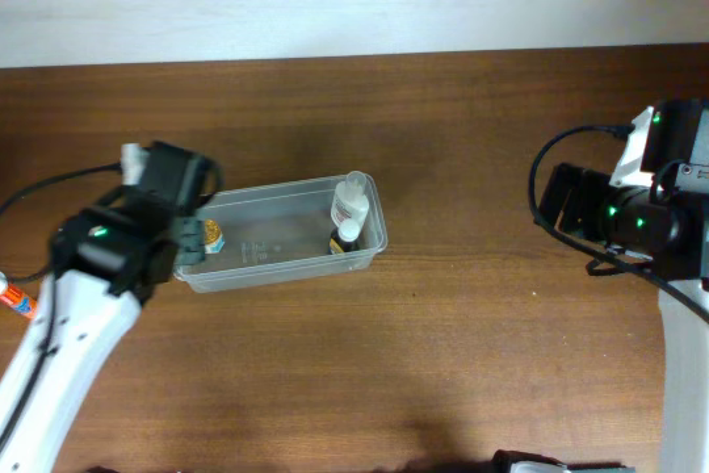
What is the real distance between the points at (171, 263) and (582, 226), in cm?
39.5
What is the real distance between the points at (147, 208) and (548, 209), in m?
0.399
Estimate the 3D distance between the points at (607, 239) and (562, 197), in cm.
6.0
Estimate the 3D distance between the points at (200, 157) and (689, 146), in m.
0.395
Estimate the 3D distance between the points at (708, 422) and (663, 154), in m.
0.209
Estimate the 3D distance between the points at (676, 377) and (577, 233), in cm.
19.8
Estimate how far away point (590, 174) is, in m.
0.579
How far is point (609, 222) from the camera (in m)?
0.546
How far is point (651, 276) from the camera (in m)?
0.449
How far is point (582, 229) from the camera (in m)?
0.586
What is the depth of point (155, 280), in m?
0.484
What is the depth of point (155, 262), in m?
0.473
